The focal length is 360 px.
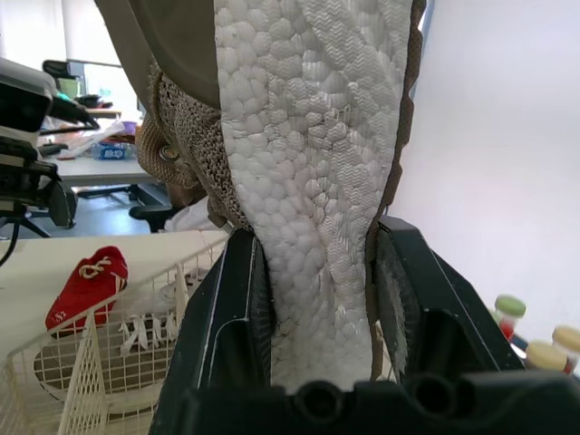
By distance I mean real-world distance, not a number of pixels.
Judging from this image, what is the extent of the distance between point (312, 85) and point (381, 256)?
0.139 feet

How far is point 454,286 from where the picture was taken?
0.07 m

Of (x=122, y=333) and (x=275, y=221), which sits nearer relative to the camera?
(x=275, y=221)

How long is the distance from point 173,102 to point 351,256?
54 millimetres

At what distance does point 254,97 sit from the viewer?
70 mm

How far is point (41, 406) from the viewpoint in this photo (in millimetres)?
357

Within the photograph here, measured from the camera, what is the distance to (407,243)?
0.08 meters

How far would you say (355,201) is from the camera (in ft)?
0.26

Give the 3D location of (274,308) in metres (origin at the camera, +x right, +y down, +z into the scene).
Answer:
(-0.004, 0.022, 0.085)

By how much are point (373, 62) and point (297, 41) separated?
1.6 cm

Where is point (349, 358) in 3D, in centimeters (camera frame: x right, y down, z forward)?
(1.6, 3.8, 9.4)

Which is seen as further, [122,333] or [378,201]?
[122,333]

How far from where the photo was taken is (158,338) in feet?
1.28

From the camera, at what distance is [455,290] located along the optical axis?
0.216 feet

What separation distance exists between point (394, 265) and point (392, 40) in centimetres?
4.6

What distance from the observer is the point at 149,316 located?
0.43m

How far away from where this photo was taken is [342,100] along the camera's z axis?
0.07 m

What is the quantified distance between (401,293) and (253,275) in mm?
30

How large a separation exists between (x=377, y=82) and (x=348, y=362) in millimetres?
71

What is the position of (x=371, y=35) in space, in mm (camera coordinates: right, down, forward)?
(15, -35, 68)

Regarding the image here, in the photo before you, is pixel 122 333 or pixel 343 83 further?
pixel 122 333
